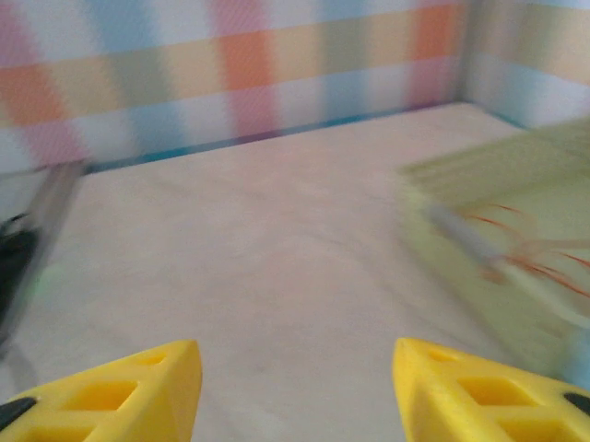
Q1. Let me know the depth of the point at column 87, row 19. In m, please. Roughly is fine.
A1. Looks like 0.52 meters.

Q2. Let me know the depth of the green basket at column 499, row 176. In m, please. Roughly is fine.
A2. Looks like 0.41 meters.

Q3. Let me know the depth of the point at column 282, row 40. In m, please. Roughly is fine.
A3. Looks like 0.60 meters.

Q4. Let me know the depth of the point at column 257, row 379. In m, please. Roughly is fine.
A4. Looks like 0.28 meters.

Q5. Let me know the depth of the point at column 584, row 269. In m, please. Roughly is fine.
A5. Looks like 0.33 meters.

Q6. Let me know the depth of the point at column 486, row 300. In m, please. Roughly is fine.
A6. Looks like 0.28 meters.

